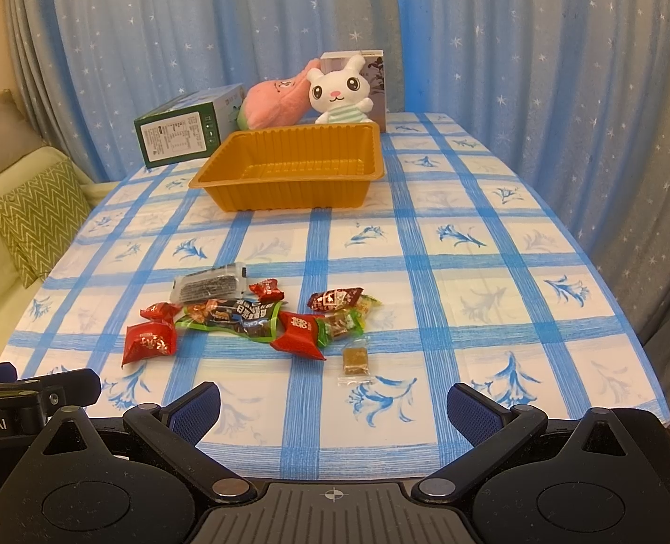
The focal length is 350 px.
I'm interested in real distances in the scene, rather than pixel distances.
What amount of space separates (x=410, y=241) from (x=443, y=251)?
43mm

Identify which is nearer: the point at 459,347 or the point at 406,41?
the point at 459,347

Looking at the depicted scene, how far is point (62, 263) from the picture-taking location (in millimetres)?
462

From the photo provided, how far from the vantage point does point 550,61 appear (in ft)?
2.128

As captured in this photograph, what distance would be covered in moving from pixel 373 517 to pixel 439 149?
2.306ft

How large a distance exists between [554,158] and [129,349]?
3.543 feet

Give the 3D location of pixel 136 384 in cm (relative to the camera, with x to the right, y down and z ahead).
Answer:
(-19.4, 10.6, 29.2)

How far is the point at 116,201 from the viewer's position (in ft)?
2.014

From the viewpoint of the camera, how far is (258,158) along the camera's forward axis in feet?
2.065

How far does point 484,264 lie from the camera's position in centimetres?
38.7

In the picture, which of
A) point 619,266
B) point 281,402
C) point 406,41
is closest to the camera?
point 281,402

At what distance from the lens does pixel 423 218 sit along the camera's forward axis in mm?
468

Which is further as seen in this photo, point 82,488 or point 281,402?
point 281,402

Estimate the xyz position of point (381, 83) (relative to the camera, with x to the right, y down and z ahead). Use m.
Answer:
(0.099, -0.408, 0.677)

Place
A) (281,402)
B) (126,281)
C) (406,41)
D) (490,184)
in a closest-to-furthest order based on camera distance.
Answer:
(281,402) < (126,281) < (490,184) < (406,41)

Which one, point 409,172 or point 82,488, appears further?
point 409,172

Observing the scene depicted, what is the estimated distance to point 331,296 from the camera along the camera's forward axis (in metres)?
0.341

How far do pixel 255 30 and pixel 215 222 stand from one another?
707 mm

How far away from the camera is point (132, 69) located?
3.206 feet

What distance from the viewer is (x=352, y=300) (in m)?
0.335

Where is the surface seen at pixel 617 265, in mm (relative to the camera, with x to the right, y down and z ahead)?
(1047, -50, 998)

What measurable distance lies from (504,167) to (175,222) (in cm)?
58.6

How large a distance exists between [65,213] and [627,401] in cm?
158.9
